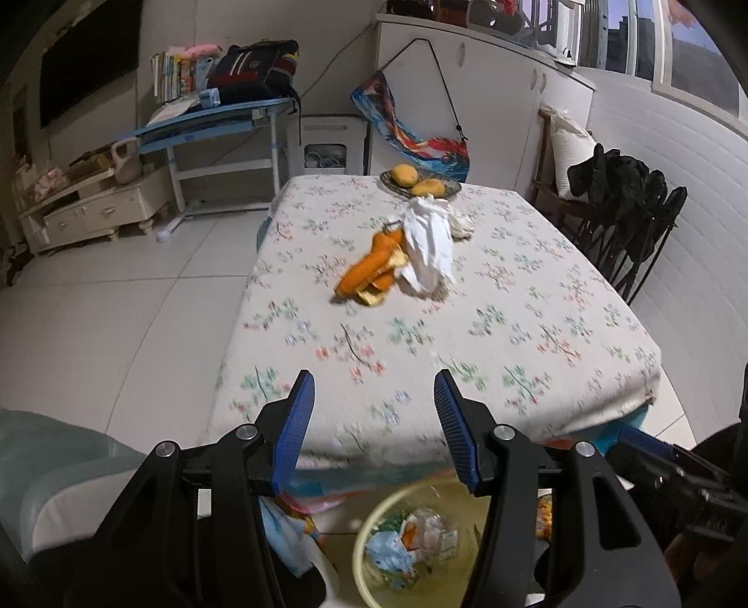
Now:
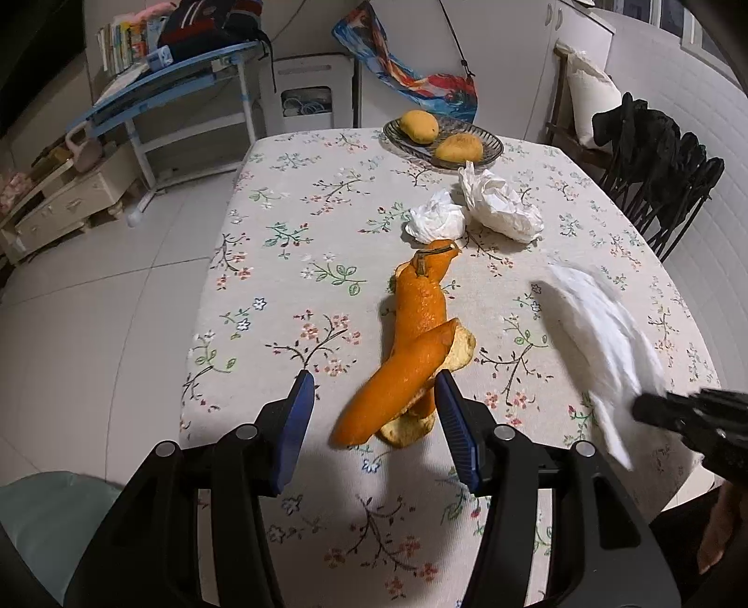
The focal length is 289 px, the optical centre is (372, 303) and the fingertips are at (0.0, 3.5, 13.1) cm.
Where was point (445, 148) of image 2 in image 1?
[418, 188]
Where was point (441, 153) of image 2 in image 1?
[414, 191]
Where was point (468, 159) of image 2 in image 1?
[430, 193]
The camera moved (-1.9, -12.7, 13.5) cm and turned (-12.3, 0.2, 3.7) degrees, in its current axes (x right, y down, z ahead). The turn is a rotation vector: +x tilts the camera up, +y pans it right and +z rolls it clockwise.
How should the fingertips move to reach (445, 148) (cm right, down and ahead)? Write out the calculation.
Match in image 1: (418, 188)
Lens distortion: too large to triangulate
Depth by eye ≈ 27.5 cm
Right of the camera ≈ 8.0 cm
Down from the camera ≈ -16.9 cm
Offset = (right, down, depth) − fingertips = (8.0, -16.9, 27.5) − (0.0, 3.5, 13.1) = (8.0, -20.4, 14.4) cm
Is that point where the fingertips would close? no
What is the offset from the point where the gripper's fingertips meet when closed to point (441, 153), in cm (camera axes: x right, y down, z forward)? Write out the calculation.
Match in image 1: (414, 191)
Lens distortion: too large to triangulate
Depth by eye ≈ 27.6 cm
Right of the camera ≈ 7.5 cm
Down from the camera ≈ -16.3 cm
Offset = (right, down, depth) − fingertips = (7.5, -16.3, 27.6) − (0.0, 3.5, 13.1) = (7.5, -19.8, 14.5) cm
Is that point where the fingertips would close? no
